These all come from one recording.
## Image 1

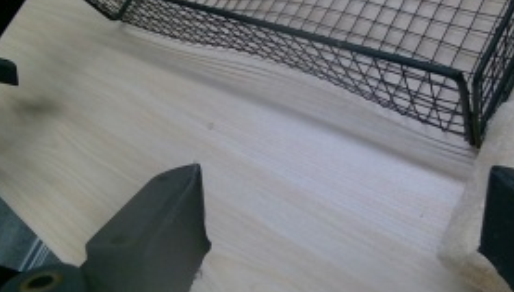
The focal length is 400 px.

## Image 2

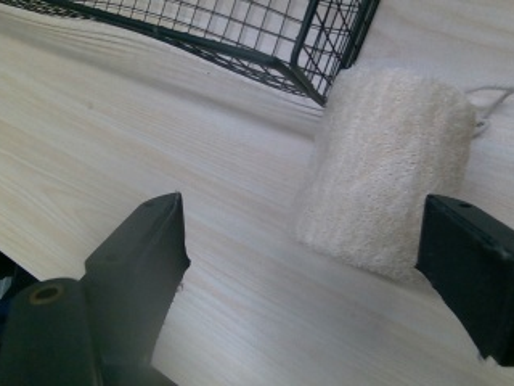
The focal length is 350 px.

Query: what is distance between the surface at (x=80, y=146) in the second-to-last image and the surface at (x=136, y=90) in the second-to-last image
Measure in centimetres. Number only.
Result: 7.3
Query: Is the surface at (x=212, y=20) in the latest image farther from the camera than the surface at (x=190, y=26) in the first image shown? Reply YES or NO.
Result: NO.
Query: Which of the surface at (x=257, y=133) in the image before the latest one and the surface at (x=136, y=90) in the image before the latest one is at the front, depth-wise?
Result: surface at (x=257, y=133) in the image before the latest one
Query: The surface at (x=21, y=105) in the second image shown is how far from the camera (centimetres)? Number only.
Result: 30.6
